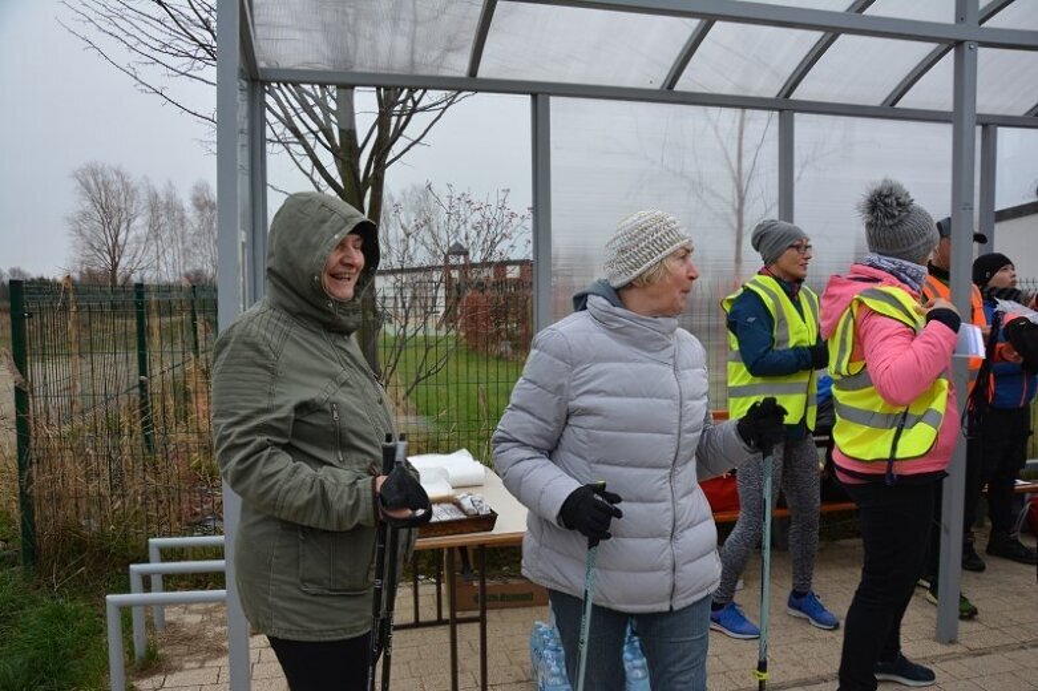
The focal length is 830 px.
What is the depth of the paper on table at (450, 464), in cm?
366.0
